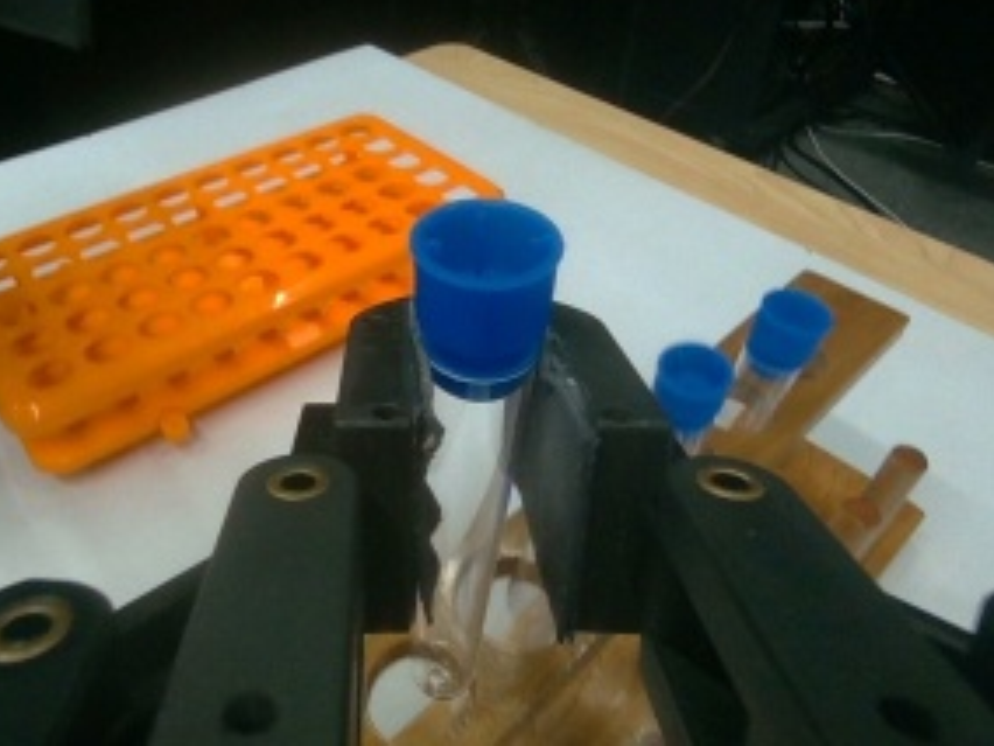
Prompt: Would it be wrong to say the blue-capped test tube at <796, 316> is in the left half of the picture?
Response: yes

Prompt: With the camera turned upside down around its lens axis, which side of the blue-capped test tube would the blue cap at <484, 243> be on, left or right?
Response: right

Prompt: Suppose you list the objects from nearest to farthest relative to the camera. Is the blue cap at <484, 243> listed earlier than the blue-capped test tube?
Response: yes

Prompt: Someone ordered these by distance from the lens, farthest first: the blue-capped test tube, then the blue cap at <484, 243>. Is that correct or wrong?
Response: correct

